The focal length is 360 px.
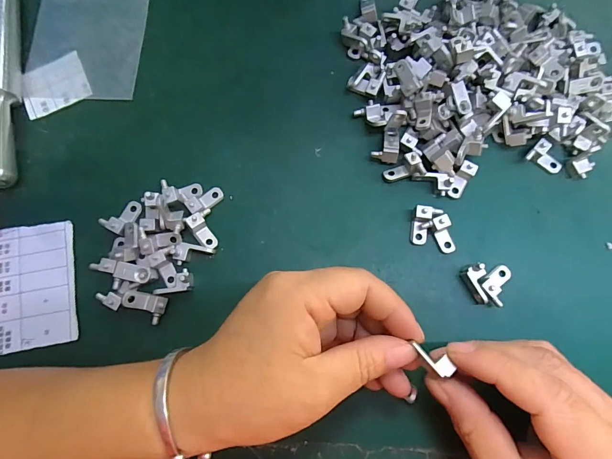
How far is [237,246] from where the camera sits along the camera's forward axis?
0.24m

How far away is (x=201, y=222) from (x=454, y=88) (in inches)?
7.08

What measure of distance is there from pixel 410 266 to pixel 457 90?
0.12m

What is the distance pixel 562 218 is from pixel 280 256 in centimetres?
18.3

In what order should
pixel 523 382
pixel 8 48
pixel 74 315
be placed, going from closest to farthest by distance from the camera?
pixel 523 382 → pixel 74 315 → pixel 8 48

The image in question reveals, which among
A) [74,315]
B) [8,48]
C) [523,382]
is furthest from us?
[8,48]

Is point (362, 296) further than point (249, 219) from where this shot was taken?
No

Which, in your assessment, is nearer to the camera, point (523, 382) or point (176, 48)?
point (523, 382)

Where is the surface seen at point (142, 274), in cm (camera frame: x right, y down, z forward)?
(-9.8, 2.7, 22.0)

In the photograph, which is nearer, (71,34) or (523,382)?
(523,382)

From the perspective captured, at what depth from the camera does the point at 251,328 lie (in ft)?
0.51

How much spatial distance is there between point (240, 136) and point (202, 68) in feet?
0.19

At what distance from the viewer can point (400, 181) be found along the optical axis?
24.0cm

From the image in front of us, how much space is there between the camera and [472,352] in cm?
16.4

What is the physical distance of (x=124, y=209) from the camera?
0.777 ft

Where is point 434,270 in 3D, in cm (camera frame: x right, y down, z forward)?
(8.1, 2.6, 23.0)

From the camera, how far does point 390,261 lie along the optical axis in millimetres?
232

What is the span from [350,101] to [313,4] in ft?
0.27

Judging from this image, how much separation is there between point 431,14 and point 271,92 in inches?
4.84

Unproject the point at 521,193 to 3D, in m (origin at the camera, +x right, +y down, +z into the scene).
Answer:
(0.141, -0.023, 0.238)

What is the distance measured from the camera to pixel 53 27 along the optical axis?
0.860 ft

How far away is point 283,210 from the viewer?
240mm

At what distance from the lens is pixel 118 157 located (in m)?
0.25
